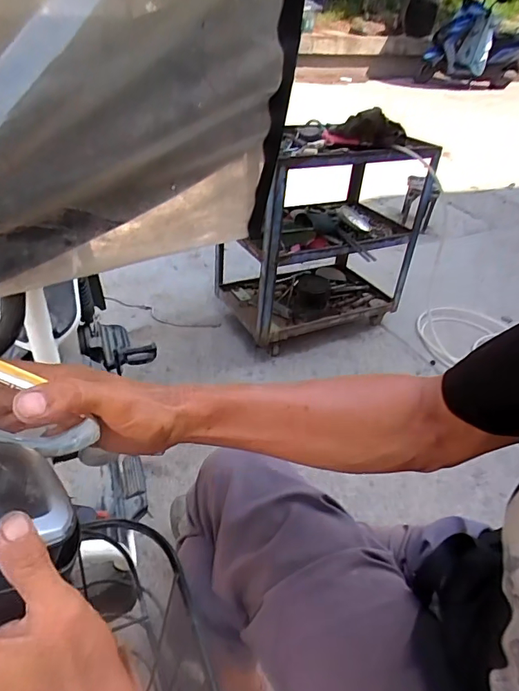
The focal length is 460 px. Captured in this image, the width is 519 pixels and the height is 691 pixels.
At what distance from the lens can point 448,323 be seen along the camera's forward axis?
6.563ft

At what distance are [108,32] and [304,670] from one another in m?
0.53

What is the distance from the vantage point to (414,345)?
1.87 m

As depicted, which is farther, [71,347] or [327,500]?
[71,347]

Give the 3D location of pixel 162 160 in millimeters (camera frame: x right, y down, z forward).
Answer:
(-66, -126, 316)

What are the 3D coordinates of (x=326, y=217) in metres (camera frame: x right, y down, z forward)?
(0.251, -0.478, 1.727)

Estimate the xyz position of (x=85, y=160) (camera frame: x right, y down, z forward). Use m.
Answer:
(-0.104, -0.111, 0.277)

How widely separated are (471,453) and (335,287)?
1.58 meters

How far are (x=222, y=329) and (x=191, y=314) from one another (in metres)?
0.14

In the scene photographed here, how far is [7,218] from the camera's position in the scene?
26.4 cm

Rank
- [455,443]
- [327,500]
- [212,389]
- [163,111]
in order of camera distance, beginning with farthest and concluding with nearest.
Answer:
[327,500] > [455,443] > [212,389] > [163,111]

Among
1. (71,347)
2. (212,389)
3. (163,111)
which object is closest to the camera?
(163,111)

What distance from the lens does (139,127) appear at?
0.943 ft

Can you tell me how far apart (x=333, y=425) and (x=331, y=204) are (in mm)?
1676

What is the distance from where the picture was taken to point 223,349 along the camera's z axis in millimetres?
1790

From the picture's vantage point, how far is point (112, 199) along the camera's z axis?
0.31 metres

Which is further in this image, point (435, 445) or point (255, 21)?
point (435, 445)

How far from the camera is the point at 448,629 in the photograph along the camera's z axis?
0.45 meters

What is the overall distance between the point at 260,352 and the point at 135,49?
1.51 m

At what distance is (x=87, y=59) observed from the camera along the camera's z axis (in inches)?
9.21

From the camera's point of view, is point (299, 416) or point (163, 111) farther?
point (299, 416)

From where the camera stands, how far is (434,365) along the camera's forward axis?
5.827ft

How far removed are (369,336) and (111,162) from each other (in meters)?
1.70
